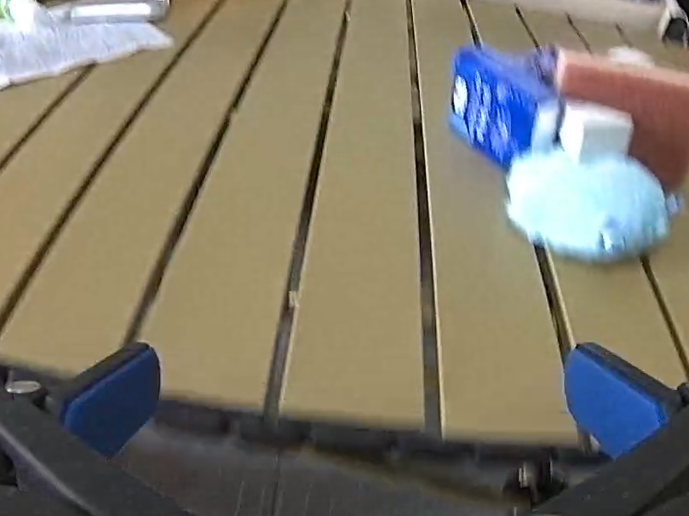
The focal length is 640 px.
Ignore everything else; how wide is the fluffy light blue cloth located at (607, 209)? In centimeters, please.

5.1 cm

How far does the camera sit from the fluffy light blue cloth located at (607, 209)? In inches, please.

11.6 in

